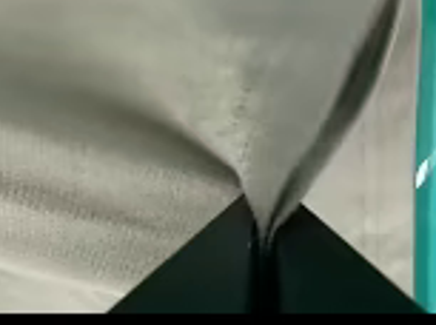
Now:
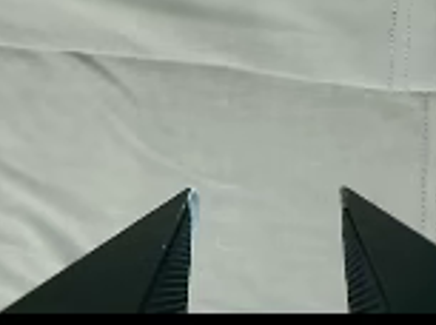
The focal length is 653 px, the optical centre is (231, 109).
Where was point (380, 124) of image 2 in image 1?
hidden
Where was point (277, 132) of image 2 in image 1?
hidden
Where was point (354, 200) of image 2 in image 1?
on the gripper
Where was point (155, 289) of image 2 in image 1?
on the gripper
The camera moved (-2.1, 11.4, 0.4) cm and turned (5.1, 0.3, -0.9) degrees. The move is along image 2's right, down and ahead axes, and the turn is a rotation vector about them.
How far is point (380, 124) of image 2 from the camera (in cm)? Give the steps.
Match in image 1: hidden, so can't triangulate
Depth ≈ 31.0 cm
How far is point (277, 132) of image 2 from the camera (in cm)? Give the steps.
Match in image 1: hidden, so can't triangulate
Depth ≈ 32.6 cm
